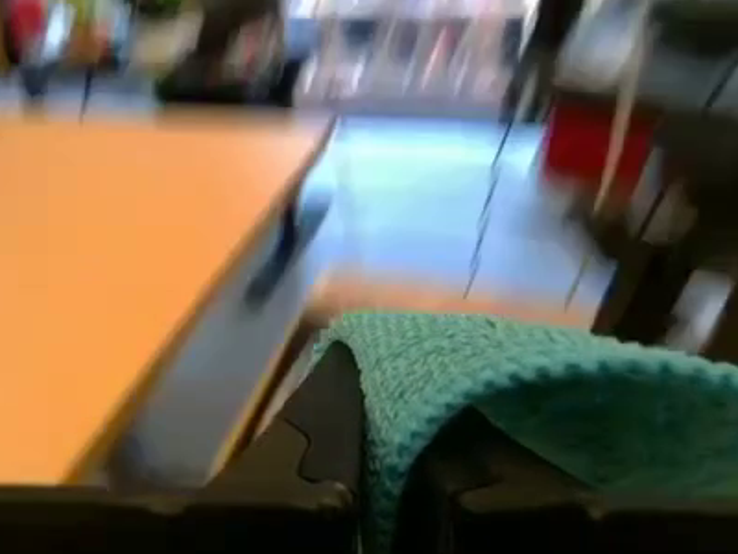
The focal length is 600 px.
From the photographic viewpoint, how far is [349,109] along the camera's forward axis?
3.191 m

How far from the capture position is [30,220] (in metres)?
0.729

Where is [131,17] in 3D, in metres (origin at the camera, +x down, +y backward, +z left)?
(-0.909, -1.982, 0.829)

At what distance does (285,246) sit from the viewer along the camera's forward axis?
86.54 inches

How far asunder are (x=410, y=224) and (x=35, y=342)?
1.894 metres

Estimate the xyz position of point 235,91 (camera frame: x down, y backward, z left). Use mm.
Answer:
(-514, -1613, 372)

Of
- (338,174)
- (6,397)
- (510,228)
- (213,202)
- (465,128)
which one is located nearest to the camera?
(6,397)

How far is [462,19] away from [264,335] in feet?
6.477

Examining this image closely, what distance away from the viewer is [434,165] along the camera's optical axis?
2.803m

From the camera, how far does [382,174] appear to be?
106.65 inches

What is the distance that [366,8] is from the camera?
294.0 centimetres

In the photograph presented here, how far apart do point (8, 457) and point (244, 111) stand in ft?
4.503

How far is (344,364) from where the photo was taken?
0.094 metres

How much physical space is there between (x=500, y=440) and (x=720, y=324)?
26.2 centimetres

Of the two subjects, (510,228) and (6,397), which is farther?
(510,228)

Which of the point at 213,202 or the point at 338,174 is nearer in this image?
the point at 213,202

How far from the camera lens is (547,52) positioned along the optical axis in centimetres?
86.8

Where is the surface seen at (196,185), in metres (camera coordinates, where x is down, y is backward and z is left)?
(-0.129, -0.818, 0.244)

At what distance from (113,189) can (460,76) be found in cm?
255.4

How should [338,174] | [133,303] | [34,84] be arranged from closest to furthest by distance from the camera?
1. [133,303]
2. [34,84]
3. [338,174]

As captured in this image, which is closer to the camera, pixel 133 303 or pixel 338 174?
pixel 133 303

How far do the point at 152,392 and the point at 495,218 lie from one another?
79.99 inches

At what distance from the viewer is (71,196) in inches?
30.94
